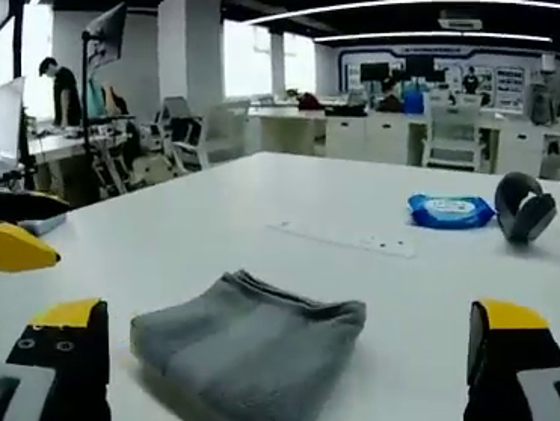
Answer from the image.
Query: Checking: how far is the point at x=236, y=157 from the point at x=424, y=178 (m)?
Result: Roughly 1.79 m.
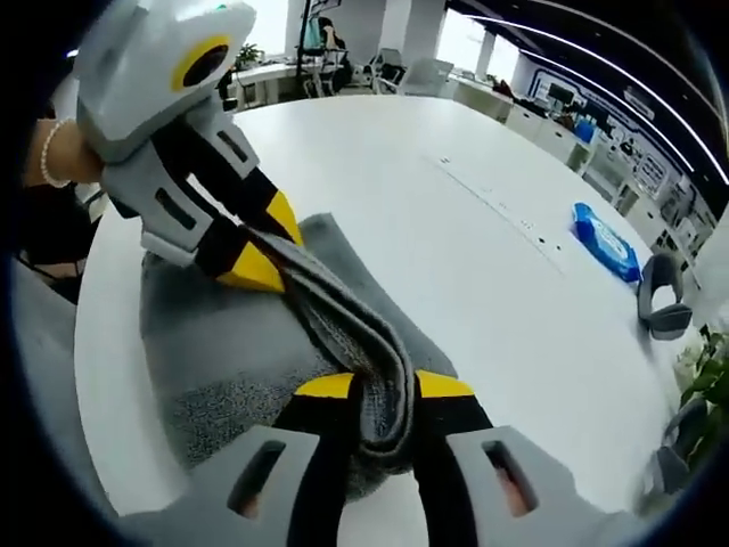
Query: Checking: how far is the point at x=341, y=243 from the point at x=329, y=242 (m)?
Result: Roughly 0.01 m.
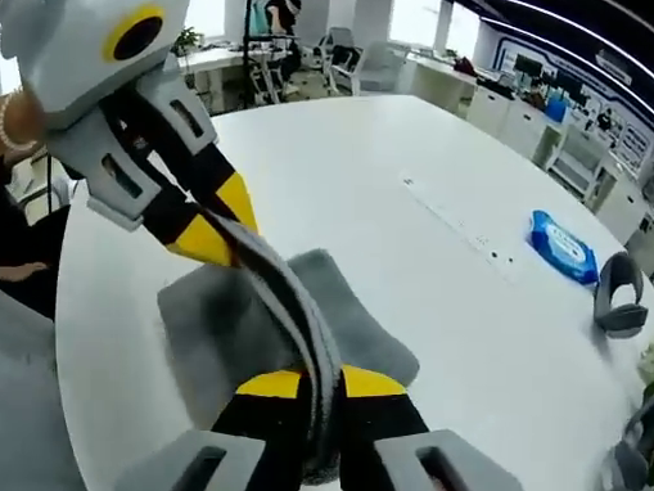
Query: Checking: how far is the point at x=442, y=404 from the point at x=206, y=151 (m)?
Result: Roughly 0.28 m.
